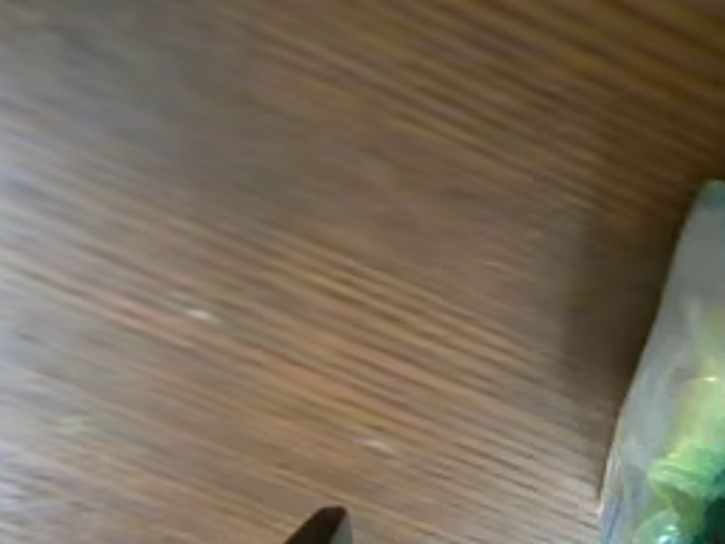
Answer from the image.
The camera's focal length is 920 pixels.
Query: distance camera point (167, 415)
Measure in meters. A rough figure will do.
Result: I'd say 0.13 m.
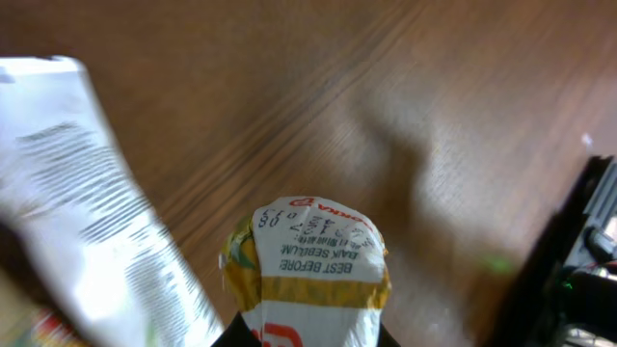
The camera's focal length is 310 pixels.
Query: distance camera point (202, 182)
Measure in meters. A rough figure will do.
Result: I'd say 0.23 m.
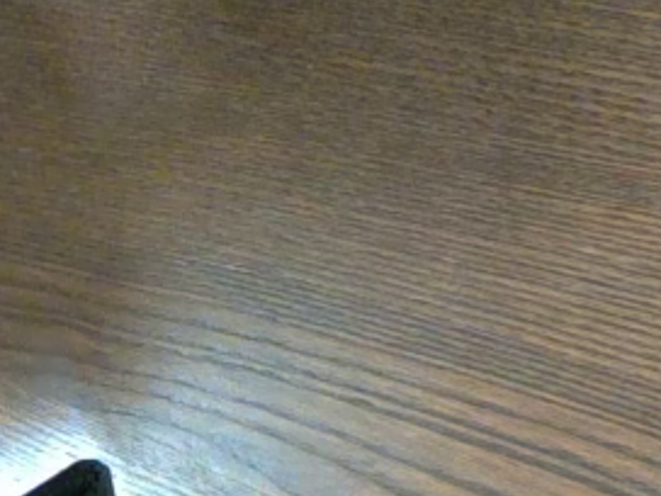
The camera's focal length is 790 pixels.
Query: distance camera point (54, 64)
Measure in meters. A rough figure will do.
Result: I'd say 0.23 m.
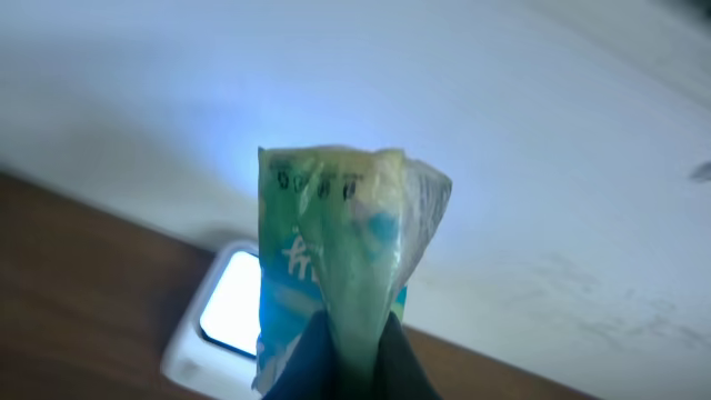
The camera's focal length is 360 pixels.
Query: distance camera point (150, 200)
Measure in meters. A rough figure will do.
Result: I'd say 0.40 m.
